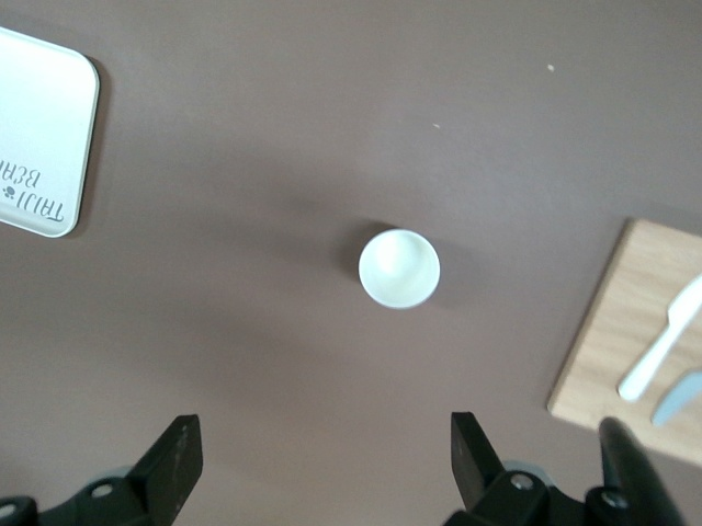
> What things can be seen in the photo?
A small white round cup or bowl, a pale tray with writing on it, a wooden board with two plastic-looking utensils, and the black gripper fingers.
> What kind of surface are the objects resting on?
A plain grey-brown surface
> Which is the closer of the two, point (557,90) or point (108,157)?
Point (557,90).
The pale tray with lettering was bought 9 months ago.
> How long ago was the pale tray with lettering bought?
9 months ago
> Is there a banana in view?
No, there is no banana in view.
